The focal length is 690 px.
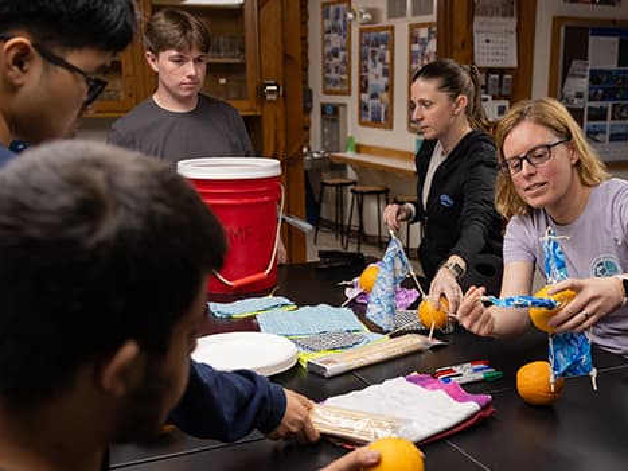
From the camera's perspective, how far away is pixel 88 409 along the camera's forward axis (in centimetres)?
64

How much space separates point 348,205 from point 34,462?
257 inches

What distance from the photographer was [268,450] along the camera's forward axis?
1.23 metres

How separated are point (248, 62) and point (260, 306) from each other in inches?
95.0

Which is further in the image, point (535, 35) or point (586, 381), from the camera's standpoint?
point (535, 35)

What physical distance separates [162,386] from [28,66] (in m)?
0.50

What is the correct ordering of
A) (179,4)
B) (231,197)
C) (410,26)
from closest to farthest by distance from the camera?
1. (231,197)
2. (179,4)
3. (410,26)

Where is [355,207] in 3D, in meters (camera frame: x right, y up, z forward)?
(0.43, 0.28, 7.05)

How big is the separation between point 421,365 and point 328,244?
525 cm

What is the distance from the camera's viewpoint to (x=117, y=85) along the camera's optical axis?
3.85 metres

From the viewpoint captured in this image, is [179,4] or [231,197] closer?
[231,197]

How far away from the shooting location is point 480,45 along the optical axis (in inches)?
166

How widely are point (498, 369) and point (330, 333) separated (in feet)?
1.48

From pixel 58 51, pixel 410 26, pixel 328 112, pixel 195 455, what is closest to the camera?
pixel 58 51

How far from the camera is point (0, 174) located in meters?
0.61

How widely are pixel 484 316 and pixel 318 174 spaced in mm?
5885

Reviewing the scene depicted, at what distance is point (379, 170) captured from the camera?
647cm

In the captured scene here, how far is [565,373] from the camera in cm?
136

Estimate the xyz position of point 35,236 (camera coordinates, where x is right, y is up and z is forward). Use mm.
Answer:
(-224, -1, 564)

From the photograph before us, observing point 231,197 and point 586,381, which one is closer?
point 586,381

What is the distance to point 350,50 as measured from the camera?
6907mm

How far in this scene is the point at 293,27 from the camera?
4137 millimetres

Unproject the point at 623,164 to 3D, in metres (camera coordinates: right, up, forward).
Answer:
(2.23, 0.51, 4.93)
